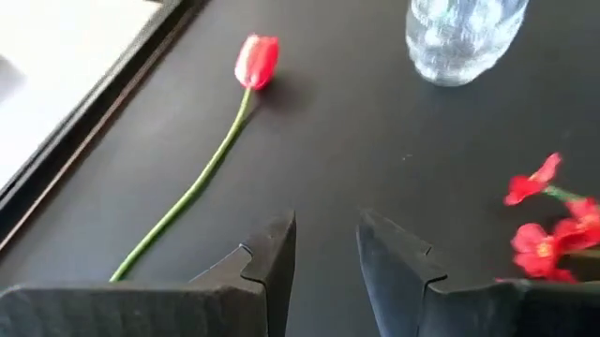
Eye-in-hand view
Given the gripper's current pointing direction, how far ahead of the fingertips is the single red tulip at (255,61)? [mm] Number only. 171
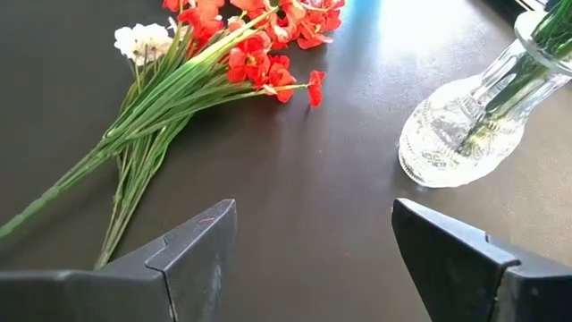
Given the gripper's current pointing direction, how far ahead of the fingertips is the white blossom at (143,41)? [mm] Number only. 157
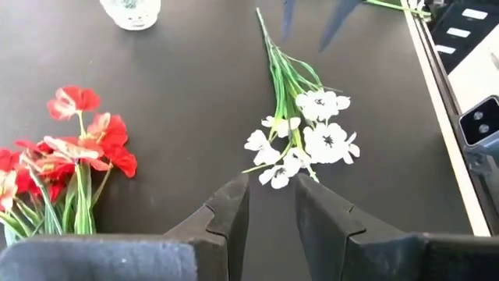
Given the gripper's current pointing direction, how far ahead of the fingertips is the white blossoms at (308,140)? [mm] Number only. 121
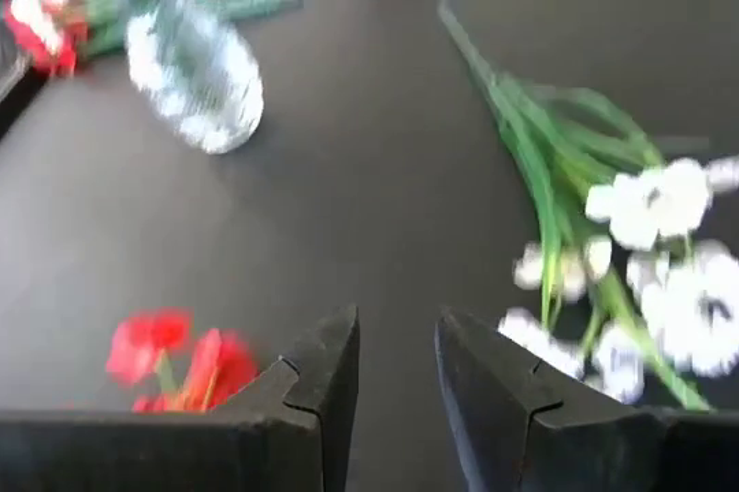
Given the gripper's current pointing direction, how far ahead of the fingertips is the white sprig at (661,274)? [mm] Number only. 64
